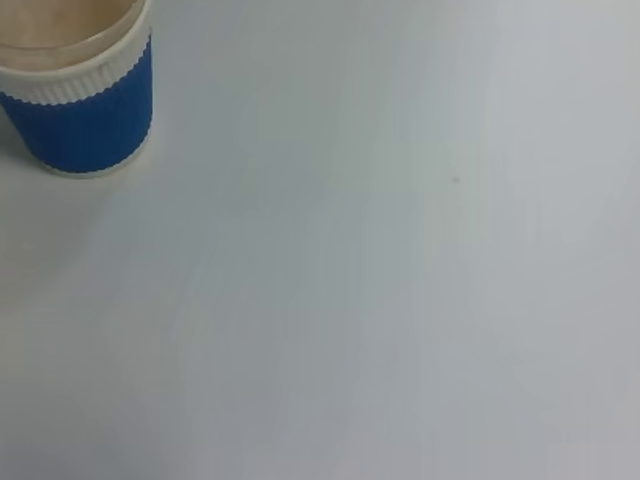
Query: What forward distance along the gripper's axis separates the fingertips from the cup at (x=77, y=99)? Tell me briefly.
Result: 22.3 cm more.
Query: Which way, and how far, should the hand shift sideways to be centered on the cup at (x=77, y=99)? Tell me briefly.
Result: 6.8 cm left or so.
